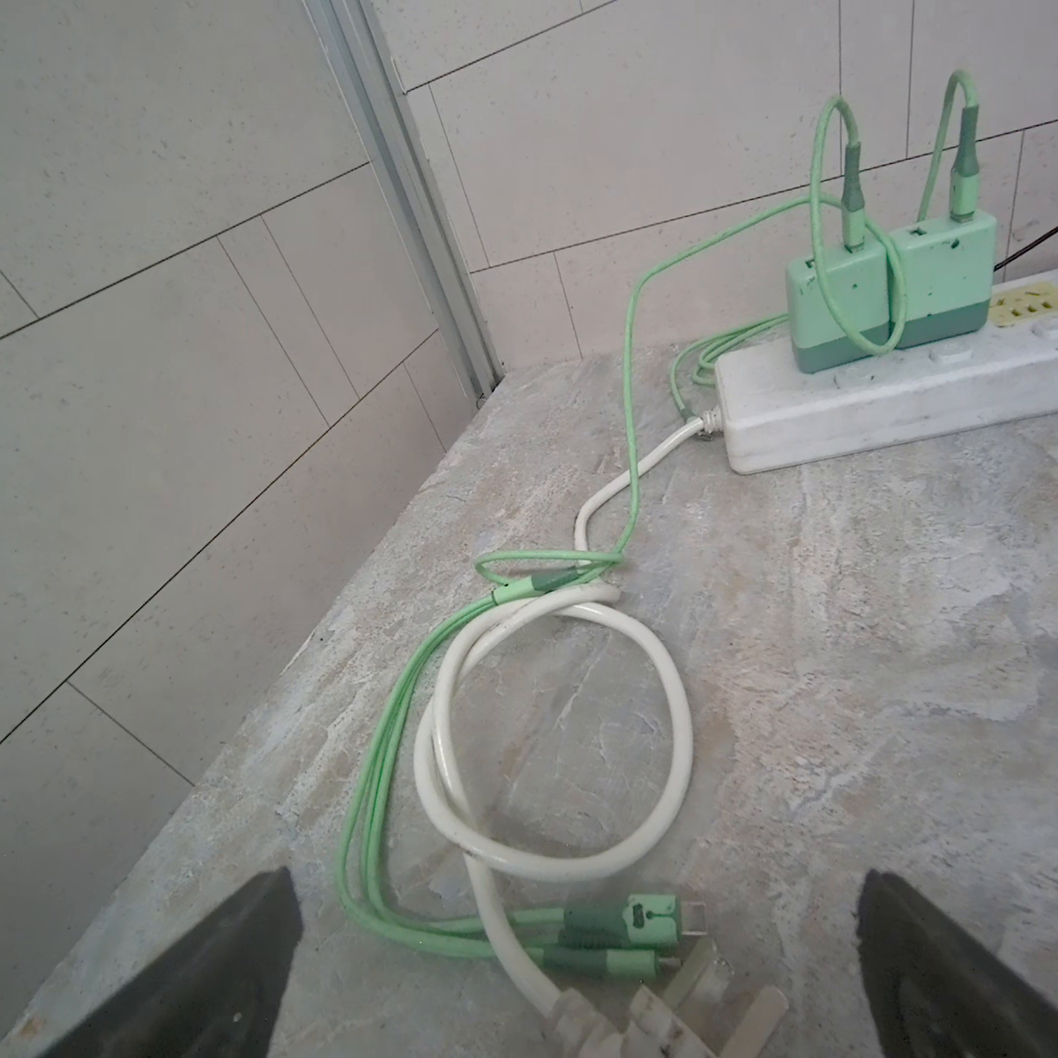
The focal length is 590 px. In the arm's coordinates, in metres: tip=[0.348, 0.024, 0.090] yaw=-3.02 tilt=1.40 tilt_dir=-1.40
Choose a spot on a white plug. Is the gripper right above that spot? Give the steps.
White plug: pixel (648, 1025)
Where the gripper would land: (642, 1032)
Offset right in the picture ≈ 0.001 m
Offset up in the picture ≈ 0.002 m
Picture right, in the arm's axes = (cos(yaw), sin(yaw)) = (cos(-3.02), sin(-3.02)) = (-0.993, -0.121)
Picture up, in the arm's axes = (-sin(yaw), cos(yaw)) = (0.121, -0.993)
Move = offset right · picture right + offset up · picture up = 0.001 · (-0.993, -0.121) + 0.002 · (0.121, -0.993) = (-0.001, -0.002) m
New position = tip + move = (0.348, 0.024) + (-0.001, -0.002) = (0.347, 0.022) m
Distance to move = √((-0.001)² + (-0.002)²) = 0.002 m
Lined up (within 0.02 m)? 0.002 < 0.02, so yes
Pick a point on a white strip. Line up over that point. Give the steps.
White strip: pixel (1039, 384)
Where the gripper would land: (642, 1032)
Offset right in the picture ≈ 0.199 m
Offset up in the picture ≈ 0.203 m
Picture right, in the arm's axes = (cos(yaw), sin(yaw)) = (cos(-3.02), sin(-3.02)) = (-0.993, -0.121)
Picture up, in the arm's axes = (-sin(yaw), cos(yaw)) = (0.121, -0.993)
Move = offset right · picture right + offset up · picture up = 0.199 · (-0.993, -0.121) + 0.203 · (0.121, -0.993) = (-0.173, -0.226) m
New position = tip + move = (0.348, 0.024) + (-0.173, -0.226) = (0.175, -0.202) m
Distance to move = √((-0.173)² + (-0.226)²) = 0.285 m
Lined up to begin with (within 0.02 m)? 0.285 ≥ 0.02, so no
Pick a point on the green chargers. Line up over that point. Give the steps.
Green chargers: pixel (890, 285)
Where the gripper would land: (642, 1032)
Offset right in the picture ≈ 0.153 m
Offset up in the picture ≈ 0.242 m
Picture right, in the arm's axes = (cos(yaw), sin(yaw)) = (cos(-3.02), sin(-3.02)) = (-0.993, -0.121)
Picture up, in the arm's axes = (-sin(yaw), cos(yaw)) = (0.121, -0.993)
Move = offset right · picture right + offset up · picture up = 0.153 · (-0.993, -0.121) + 0.242 · (0.121, -0.993) = (-0.123, -0.259) m
New position = tip + move = (0.348, 0.024) + (-0.123, -0.259) = (0.225, -0.235) m
Distance to move = √((-0.123)² + (-0.259)²) = 0.287 m
Lined up to begin with (within 0.02 m)? 0.287 ≥ 0.02, so no
